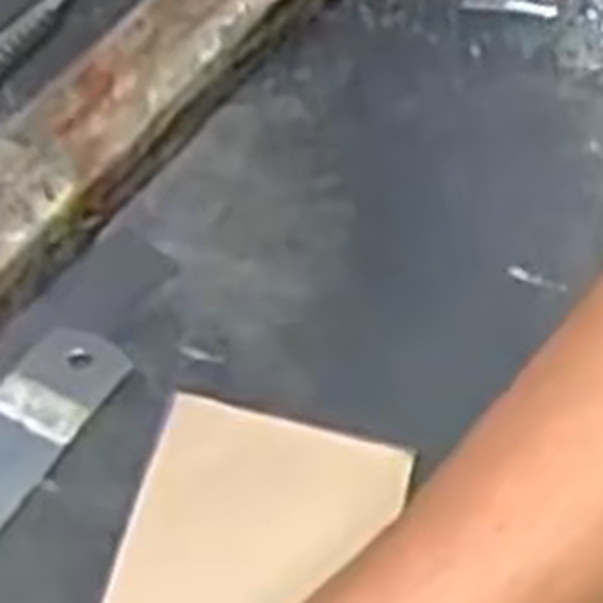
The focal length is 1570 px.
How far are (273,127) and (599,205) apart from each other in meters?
0.123

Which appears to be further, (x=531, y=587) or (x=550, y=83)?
(x=550, y=83)

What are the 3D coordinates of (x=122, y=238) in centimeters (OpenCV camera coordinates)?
(-6.3, -2.2, 55.9)

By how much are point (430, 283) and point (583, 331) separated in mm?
185

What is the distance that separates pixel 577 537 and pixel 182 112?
27.8 cm

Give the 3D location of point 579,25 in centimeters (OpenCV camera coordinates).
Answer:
(11.1, -10.9, 64.2)

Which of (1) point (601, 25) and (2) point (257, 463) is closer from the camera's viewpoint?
(2) point (257, 463)

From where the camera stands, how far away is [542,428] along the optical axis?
0.357 metres

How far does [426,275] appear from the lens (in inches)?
21.65

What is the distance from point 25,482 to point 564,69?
0.273 metres

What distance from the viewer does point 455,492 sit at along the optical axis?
0.361 m

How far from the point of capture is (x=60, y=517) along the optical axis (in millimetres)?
477

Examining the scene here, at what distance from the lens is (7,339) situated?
520 millimetres

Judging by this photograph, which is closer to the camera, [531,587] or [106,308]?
[531,587]

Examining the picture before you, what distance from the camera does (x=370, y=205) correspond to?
565 millimetres

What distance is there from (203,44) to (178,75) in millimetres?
19

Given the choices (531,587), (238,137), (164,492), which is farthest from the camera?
(238,137)

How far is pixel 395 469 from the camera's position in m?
0.486

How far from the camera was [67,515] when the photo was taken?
0.477 meters

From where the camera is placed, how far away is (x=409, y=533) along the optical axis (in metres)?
0.364

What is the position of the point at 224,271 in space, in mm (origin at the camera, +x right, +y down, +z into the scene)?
(-26, -10, 540)

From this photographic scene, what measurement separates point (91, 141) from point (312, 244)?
0.083 metres

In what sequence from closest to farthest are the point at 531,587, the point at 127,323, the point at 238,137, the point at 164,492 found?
the point at 531,587 → the point at 164,492 → the point at 127,323 → the point at 238,137
